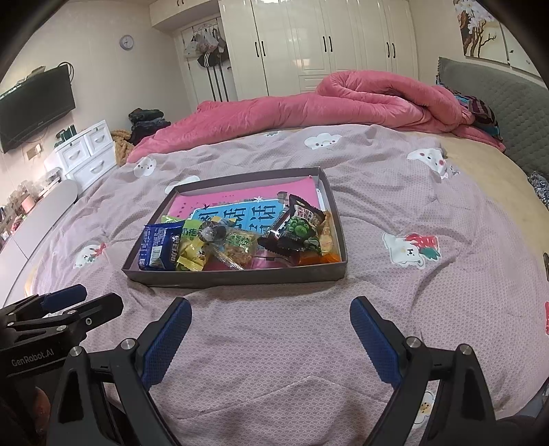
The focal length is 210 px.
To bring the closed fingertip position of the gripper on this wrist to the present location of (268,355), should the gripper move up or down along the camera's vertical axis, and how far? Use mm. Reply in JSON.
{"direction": "down", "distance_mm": 72}

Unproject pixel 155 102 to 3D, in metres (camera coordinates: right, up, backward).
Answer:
(-1.517, 1.800, -2.006)

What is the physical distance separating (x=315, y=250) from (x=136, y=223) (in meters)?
0.38

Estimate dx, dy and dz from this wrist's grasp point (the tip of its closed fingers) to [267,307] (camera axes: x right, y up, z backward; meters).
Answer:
(-0.006, -0.036, -0.091)

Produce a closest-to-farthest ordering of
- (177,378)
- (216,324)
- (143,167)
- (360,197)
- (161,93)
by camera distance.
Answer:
1. (177,378)
2. (216,324)
3. (360,197)
4. (143,167)
5. (161,93)

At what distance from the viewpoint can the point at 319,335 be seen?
18.4cm

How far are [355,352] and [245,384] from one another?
10.4cm

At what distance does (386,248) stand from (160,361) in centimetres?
26.7

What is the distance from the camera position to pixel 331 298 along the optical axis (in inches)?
8.37

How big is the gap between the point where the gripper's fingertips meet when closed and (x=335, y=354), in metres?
0.09

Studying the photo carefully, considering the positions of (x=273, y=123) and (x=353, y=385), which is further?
(x=273, y=123)

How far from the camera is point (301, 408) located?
0.442 feet

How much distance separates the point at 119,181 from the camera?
1.768 ft

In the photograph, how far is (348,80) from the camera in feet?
2.50

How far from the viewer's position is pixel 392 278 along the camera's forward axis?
0.681ft

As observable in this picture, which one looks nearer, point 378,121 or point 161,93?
point 378,121

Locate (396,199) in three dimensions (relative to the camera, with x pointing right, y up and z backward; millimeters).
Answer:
(209, 68, -306)

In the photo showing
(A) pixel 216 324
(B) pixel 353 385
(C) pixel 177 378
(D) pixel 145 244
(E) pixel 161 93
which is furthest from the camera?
(E) pixel 161 93

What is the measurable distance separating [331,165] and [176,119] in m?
3.08

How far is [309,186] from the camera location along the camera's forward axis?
14.22 inches

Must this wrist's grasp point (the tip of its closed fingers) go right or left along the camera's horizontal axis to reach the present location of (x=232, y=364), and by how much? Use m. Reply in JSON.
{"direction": "left", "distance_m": 0.039}

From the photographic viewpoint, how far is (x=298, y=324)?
198 millimetres

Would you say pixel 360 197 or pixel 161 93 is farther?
pixel 161 93

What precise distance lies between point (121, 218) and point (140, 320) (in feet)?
0.97

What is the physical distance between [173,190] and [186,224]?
0.590 ft

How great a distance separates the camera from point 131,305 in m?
0.23

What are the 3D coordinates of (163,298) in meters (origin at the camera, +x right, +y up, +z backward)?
(-0.143, -0.077, -0.243)
